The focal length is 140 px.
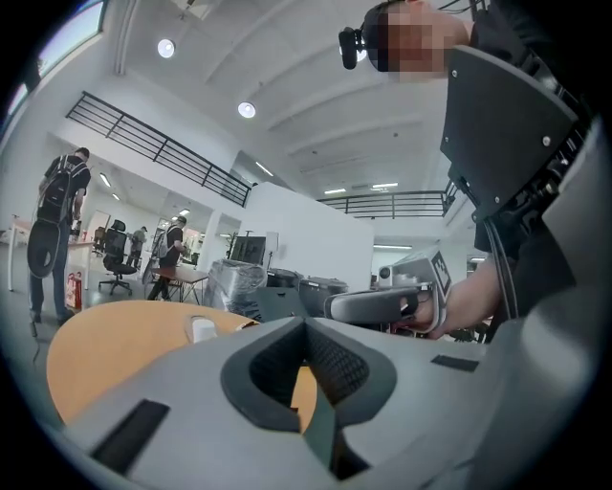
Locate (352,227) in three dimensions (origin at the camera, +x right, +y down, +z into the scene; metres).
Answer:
(1.178, -0.353, 3.518)

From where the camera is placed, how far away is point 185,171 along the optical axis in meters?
4.228

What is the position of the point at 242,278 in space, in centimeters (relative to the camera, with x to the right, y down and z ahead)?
(-92.7, 54.0, 196.9)

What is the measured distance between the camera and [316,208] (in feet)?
13.897

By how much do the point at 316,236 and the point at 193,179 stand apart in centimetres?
521.1

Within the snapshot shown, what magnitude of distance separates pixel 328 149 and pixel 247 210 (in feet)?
17.625

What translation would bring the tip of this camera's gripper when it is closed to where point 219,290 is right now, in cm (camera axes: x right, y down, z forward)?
(-129.0, 68.1, 178.0)

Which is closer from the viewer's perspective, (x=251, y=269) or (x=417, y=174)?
(x=251, y=269)

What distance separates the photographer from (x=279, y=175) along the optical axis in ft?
26.189

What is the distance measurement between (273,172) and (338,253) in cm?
649.9

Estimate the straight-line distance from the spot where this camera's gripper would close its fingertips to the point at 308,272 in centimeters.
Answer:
376.3

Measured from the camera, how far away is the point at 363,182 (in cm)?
872.6

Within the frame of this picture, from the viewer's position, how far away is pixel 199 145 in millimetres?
4391

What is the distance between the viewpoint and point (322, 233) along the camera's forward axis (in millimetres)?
3883

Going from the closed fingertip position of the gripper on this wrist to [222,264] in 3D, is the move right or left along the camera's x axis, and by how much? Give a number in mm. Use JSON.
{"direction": "left", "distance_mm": 1304}

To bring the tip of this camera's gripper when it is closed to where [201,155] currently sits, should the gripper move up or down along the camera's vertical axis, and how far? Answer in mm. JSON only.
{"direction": "up", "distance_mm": 3523}

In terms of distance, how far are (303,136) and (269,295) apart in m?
7.901

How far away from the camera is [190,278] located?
2.021 meters

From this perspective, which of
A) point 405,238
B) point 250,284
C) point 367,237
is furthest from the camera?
point 405,238

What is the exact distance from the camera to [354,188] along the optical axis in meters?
9.281

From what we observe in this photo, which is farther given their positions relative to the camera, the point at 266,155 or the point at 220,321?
the point at 266,155

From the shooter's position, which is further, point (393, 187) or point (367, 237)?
point (393, 187)

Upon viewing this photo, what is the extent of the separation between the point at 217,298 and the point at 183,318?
3.760ft

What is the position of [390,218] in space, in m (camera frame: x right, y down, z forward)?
(3.250, -0.864, 5.005)

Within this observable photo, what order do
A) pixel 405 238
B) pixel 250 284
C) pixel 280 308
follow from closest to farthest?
pixel 280 308 < pixel 250 284 < pixel 405 238

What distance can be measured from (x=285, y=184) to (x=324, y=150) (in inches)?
122.63

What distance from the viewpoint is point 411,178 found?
22.780ft
